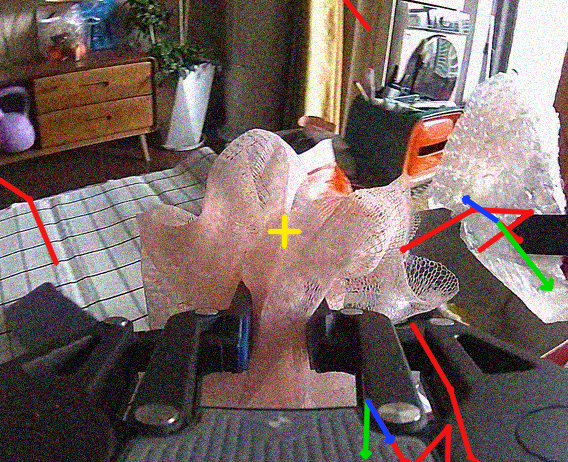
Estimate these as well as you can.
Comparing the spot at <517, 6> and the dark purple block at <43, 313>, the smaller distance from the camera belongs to the dark purple block at <43, 313>.
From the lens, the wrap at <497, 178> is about 0.19 m away.
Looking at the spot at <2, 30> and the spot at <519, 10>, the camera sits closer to the spot at <2, 30>.
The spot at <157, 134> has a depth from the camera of 1.79 m.
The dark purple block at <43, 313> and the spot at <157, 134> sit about 1.56 m from each other.
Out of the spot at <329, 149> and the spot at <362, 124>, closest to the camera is the spot at <329, 149>.
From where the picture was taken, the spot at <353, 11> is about 1.57 m away.
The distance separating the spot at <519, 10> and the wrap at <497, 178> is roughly 2.99 m.
